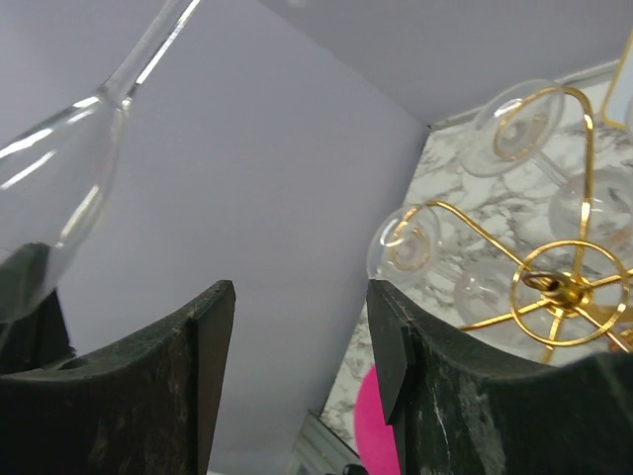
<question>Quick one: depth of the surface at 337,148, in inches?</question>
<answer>34.4 in</answer>
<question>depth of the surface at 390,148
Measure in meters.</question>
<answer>0.940 m</answer>
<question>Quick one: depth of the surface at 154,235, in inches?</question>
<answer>27.6 in</answer>
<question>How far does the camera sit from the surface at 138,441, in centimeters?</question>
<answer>6.8 cm</answer>
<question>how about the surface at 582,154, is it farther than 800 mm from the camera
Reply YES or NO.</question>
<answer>NO</answer>
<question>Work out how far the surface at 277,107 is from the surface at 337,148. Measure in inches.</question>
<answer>6.3 in</answer>
